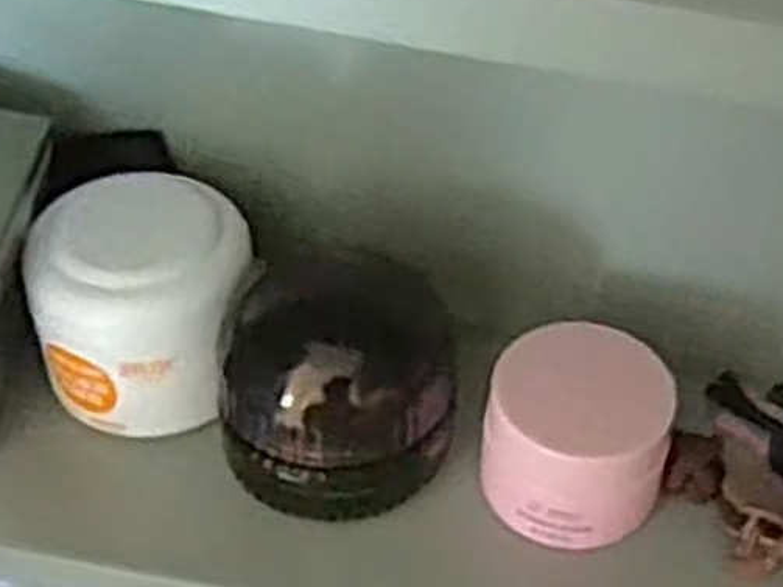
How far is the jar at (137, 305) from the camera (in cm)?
34.2
